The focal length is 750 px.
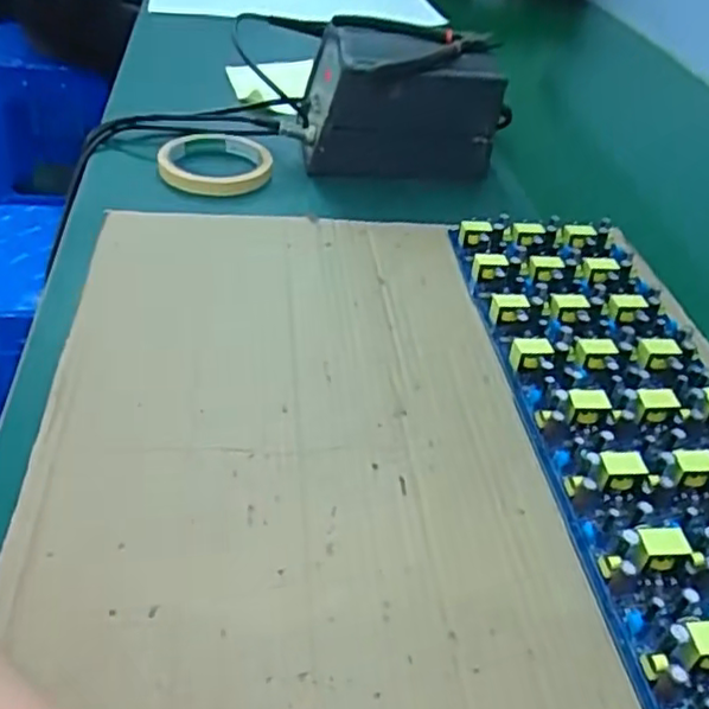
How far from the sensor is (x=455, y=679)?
305 millimetres

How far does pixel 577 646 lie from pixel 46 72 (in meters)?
1.604

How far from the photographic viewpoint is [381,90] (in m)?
0.596

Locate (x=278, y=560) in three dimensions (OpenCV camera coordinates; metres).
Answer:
(-0.035, 0.094, 0.341)

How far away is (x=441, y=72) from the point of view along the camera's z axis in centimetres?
59.7

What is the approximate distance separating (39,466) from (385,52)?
418 mm

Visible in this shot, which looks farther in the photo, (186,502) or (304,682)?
(186,502)

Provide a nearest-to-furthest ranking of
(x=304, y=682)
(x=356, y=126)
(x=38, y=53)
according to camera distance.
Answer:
(x=304, y=682), (x=356, y=126), (x=38, y=53)

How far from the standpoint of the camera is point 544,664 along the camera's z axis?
31.5cm

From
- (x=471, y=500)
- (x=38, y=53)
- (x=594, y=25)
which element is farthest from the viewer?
(x=38, y=53)

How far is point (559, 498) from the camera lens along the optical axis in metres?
0.383

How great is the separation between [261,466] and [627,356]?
234 mm

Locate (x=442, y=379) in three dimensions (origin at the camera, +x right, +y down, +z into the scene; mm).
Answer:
(53, 15, 450)

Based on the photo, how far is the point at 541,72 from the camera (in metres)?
1.327

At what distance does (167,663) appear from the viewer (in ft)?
0.988

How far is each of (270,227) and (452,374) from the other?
0.206 metres

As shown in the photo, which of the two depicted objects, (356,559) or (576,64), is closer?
(356,559)

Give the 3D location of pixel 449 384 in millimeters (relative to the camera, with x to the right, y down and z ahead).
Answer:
(57, 18, 445)

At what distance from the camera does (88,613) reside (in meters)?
0.313

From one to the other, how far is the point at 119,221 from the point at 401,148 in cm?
24.2

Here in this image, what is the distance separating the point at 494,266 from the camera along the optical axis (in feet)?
1.710

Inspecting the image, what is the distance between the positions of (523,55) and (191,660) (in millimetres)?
1303
